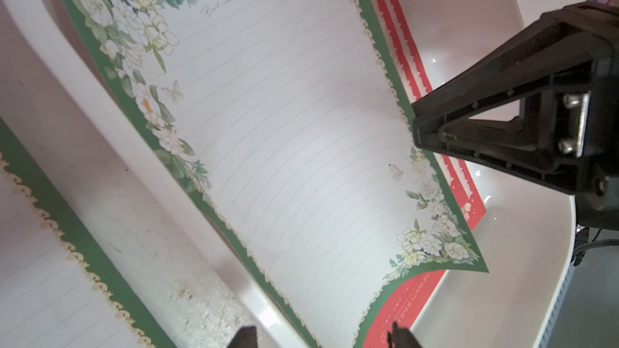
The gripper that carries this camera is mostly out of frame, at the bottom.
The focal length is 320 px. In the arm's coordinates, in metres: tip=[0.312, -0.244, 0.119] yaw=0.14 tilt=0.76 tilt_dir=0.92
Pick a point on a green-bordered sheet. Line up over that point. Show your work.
Green-bordered sheet: at (234, 37)
Going straight down, the gripper lands at: (268, 304)
Offset right in the image: about 0.006 m (as if seen from straight overhead; perspective puts the point's pixel left of the landing spot)
Offset up in the image: about 0.122 m
Image right, in the arm's axes = (cos(yaw), sin(yaw)) = (cos(0.14), sin(0.14)) = (0.990, 0.140)
Image up, in the arm's axes = (-sin(yaw), cos(yaw)) = (-0.140, 0.990)
Move = offset right * image right + offset up * image up = 0.006 * (0.990, 0.140) + 0.122 * (-0.140, 0.990) = (-0.011, 0.122) m
New position = tip + move = (0.312, -0.244) + (-0.011, 0.122) = (0.301, -0.122) m
Distance to move = sqrt((-0.011)^2 + 0.122^2) = 0.122 m
Lined up before the move (within 0.02 m)? 0.122 >= 0.02, so no
